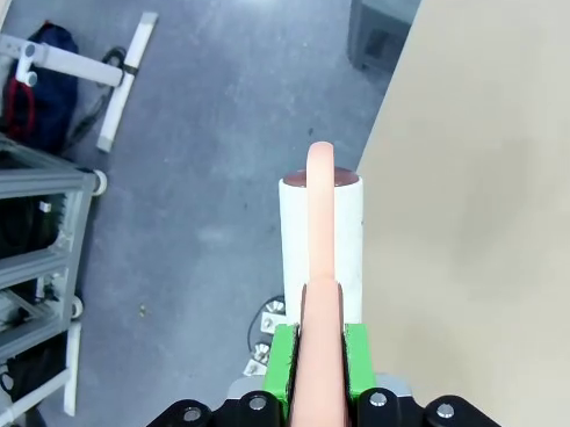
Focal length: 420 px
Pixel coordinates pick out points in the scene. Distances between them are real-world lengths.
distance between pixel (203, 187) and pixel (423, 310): 42.1 inches
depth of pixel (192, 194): 53.2 inches
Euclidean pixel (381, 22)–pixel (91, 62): 33.4 inches
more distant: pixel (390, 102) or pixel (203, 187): pixel (203, 187)
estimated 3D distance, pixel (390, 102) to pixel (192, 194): 42.5 inches
